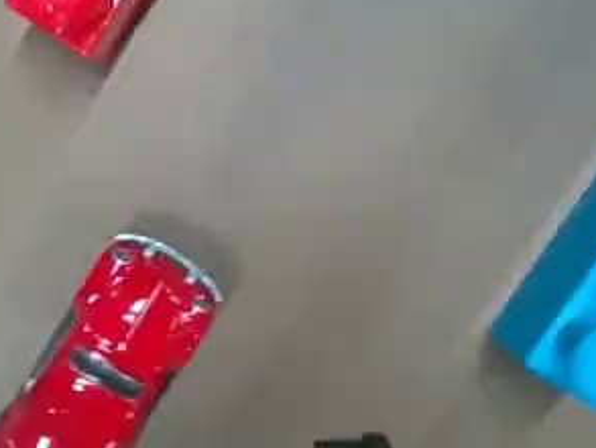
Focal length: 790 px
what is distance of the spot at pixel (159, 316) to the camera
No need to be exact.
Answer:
0.26m
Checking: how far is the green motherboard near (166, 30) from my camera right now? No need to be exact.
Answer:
not in view
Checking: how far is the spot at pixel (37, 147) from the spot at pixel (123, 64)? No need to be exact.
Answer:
0.04m
